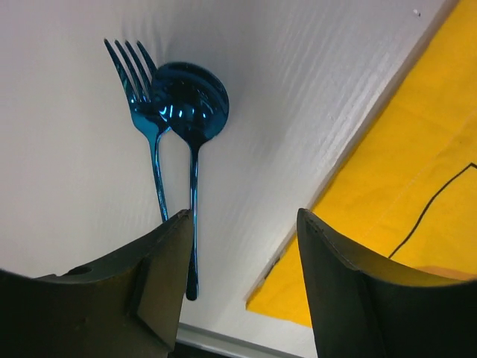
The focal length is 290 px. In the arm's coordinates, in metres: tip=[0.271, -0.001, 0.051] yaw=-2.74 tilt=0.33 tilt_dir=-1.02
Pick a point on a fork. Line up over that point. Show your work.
Fork: at (150, 123)
Going straight down, the gripper lands at: (248, 176)
Offset right in the picture ≈ -0.056 m
Offset up in the picture ≈ 0.037 m
Picture right, in the arm's axes = (cos(yaw), sin(yaw)) = (cos(-2.74), sin(-2.74)) = (-0.920, -0.391)
Picture up, in the arm's axes = (-sin(yaw), cos(yaw)) = (0.391, -0.920)
Move = offset right * picture right + offset up * picture up = -0.056 * (-0.920, -0.391) + 0.037 * (0.391, -0.920) = (0.066, -0.012) m
New position = tip + move = (0.271, -0.001) + (0.066, -0.012) = (0.337, -0.013) m
Length of the move = sqrt(0.066^2 + (-0.012)^2) = 0.067 m
Lined up before the move (within 0.02 m)? 0.067 >= 0.02, so no
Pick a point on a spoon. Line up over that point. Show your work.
Spoon: at (189, 97)
Going straight down, the gripper lands at: (248, 176)
Offset right in the picture ≈ -0.028 m
Offset up in the picture ≈ 0.054 m
Picture right, in the arm's axes = (cos(yaw), sin(yaw)) = (cos(-2.74), sin(-2.74)) = (-0.920, -0.391)
Picture up, in the arm's axes = (-sin(yaw), cos(yaw)) = (0.391, -0.920)
Move = offset right * picture right + offset up * picture up = -0.028 * (-0.920, -0.391) + 0.054 * (0.391, -0.920) = (0.047, -0.039) m
New position = tip + move = (0.271, -0.001) + (0.047, -0.039) = (0.318, -0.040) m
Length of the move = sqrt(0.047^2 + (-0.039)^2) = 0.061 m
Lined up before the move (within 0.02 m)? 0.061 >= 0.02, so no
